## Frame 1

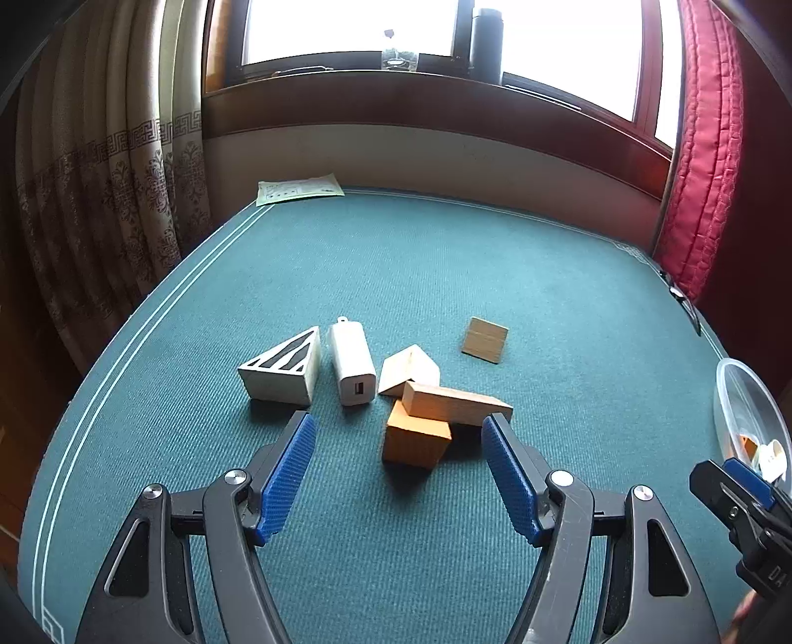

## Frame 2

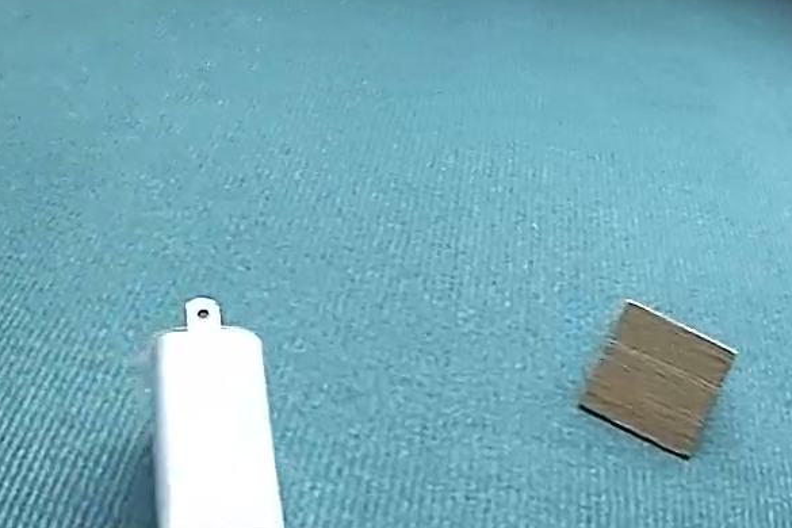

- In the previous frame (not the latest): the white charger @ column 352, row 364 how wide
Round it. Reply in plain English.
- The real-world width of the white charger @ column 352, row 364 is close to 2 centimetres.
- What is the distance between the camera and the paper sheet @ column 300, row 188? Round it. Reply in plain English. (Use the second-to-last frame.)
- Seen from the camera, the paper sheet @ column 300, row 188 lies at a depth of 46 centimetres.
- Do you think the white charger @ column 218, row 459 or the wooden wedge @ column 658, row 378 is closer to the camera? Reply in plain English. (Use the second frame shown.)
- Between the white charger @ column 218, row 459 and the wooden wedge @ column 658, row 378, the lens is nearest to the white charger.
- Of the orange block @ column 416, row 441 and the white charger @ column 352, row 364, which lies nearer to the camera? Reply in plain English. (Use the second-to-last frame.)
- Looking at the orange block @ column 416, row 441 and the white charger @ column 352, row 364, what sits nearer the lens is the orange block.
